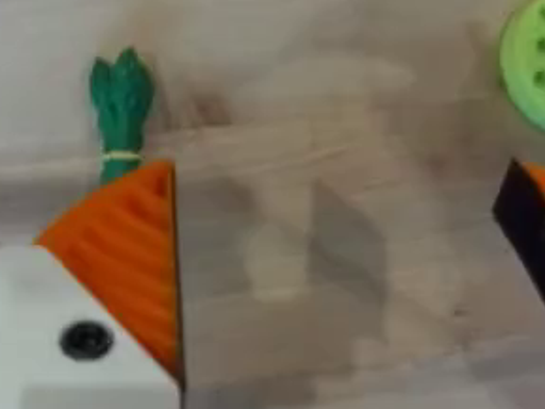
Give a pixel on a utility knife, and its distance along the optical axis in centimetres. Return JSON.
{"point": null, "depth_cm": null}
Locate the vegetable and estimate the distance from the camera (centimetres). Return JSON.
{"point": [121, 100], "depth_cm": 35.2}
